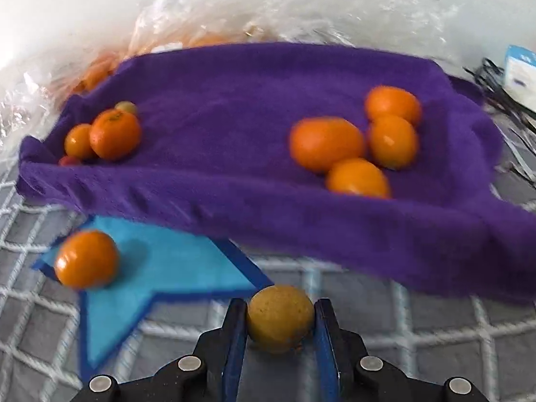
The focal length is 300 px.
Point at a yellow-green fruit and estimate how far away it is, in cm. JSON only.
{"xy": [280, 313], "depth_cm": 10.4}
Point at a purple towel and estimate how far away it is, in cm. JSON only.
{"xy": [246, 90], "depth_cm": 25.3}
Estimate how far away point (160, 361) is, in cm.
11.8
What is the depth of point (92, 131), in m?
0.184
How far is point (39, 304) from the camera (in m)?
0.135
